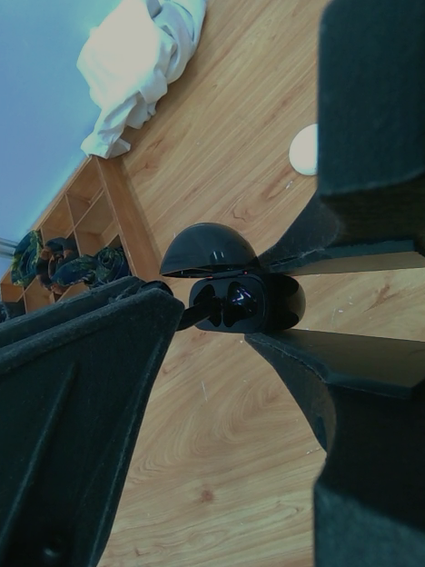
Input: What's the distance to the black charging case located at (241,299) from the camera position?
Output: 120mm
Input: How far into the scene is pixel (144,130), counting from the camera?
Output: 551mm
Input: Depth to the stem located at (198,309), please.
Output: 124mm
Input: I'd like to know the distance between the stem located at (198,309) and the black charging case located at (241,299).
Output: 16mm
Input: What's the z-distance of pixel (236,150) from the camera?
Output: 423mm
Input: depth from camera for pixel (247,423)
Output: 346mm
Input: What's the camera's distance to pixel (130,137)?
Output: 569mm
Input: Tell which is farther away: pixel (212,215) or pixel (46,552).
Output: pixel (212,215)
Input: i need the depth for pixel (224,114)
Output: 448mm
